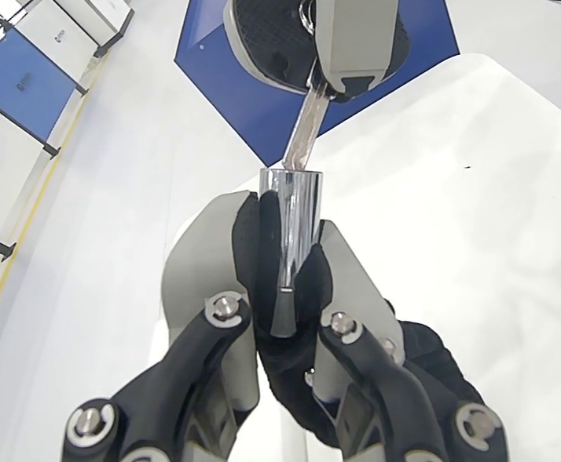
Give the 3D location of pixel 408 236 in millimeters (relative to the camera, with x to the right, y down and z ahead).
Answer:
(150, 6, 434)

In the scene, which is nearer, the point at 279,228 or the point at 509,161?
the point at 279,228

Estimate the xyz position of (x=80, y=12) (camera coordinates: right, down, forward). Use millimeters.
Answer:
(-2952, -3221, 5417)

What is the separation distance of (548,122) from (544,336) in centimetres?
25.4

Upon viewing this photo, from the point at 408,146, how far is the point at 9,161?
13.492ft

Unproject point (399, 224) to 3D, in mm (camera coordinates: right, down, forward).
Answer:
(144, -8, 452)

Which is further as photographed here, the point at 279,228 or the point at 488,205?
the point at 488,205

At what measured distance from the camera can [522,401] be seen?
289 mm

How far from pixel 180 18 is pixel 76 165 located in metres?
2.258

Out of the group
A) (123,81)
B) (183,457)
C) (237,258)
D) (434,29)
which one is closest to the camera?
(183,457)

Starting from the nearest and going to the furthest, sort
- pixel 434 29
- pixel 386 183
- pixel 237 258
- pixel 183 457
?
pixel 183 457, pixel 237 258, pixel 386 183, pixel 434 29

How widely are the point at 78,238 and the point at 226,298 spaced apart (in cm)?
278.1

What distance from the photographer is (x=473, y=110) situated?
0.485m

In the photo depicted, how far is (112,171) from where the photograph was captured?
2847mm

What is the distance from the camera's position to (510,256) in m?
0.357

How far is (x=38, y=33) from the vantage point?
4684mm

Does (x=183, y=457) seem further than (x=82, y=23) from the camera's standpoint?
No

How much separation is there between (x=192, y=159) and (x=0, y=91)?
2987 millimetres

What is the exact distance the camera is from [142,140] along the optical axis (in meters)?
2.868

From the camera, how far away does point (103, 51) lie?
5.798 m

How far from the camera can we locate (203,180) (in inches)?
79.58

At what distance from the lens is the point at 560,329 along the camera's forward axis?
30.2 centimetres

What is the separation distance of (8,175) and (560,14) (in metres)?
4.169
